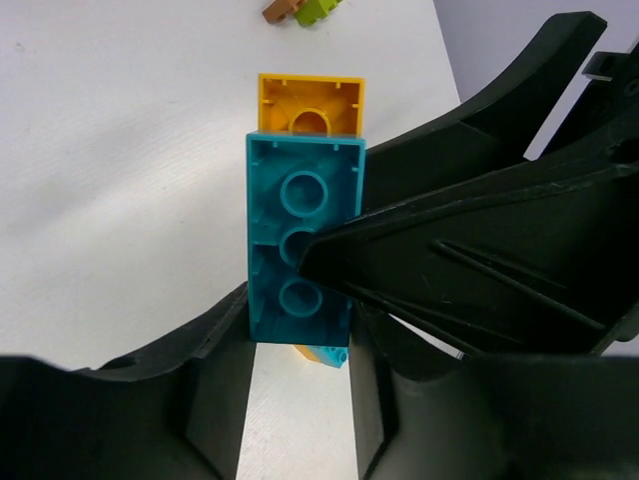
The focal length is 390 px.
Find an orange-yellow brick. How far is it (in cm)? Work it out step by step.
Position in the image: (311, 103)
Opposite edges: (257, 102), (362, 107)
Apparent span = √((362 - 257)² + (107 - 102)²) = 105 px
Real span ≈ 3.1 cm
Distance = focal length × real span / apparent span = 390 × 3.1 / 105 = 11.5 cm
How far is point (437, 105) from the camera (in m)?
0.508
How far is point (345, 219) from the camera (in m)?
0.116
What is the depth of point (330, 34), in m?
0.372
